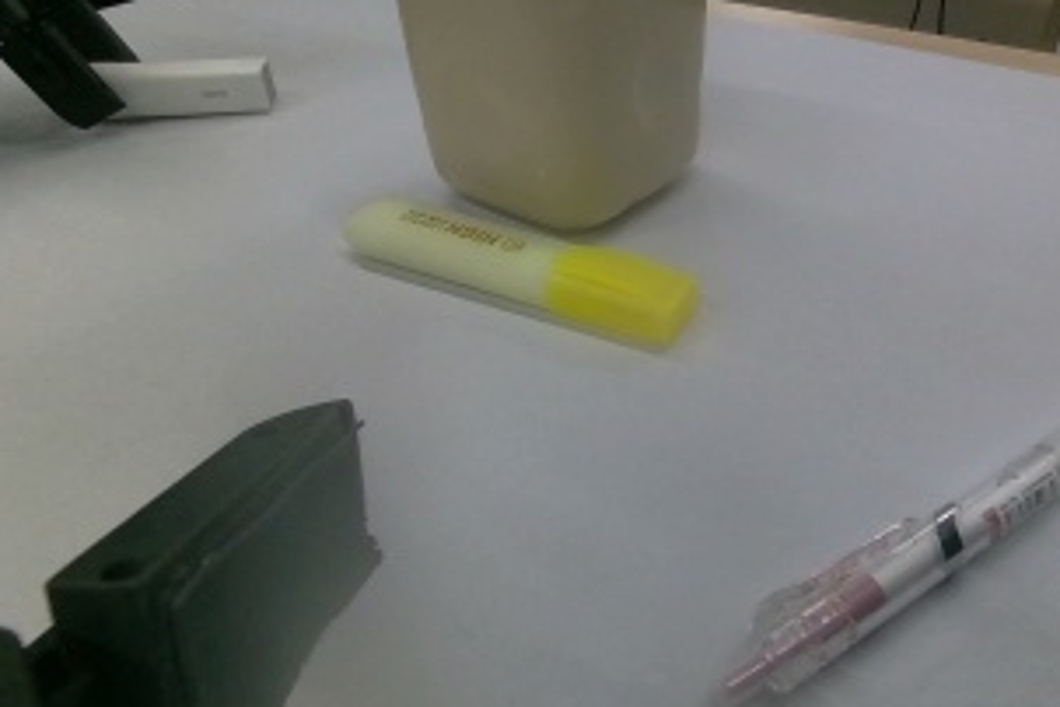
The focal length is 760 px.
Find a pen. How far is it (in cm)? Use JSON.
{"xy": [820, 614], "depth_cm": 14.5}
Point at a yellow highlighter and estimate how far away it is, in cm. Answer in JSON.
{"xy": [599, 285], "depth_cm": 21.8}
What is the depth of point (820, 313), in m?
0.228
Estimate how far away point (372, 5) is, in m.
0.471
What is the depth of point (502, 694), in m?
0.142
